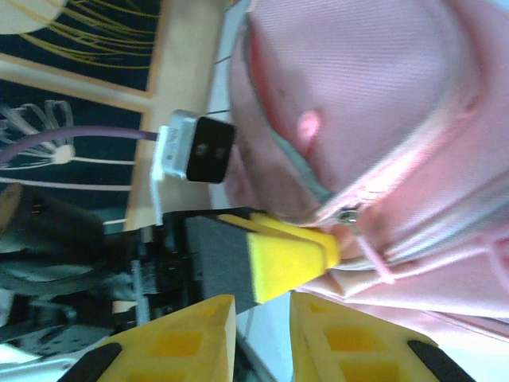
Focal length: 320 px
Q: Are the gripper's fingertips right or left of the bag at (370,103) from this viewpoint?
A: left
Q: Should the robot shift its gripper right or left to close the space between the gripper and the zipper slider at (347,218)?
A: right
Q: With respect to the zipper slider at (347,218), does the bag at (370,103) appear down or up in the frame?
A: up
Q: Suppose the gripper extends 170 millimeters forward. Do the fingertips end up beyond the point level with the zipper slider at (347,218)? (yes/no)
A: yes
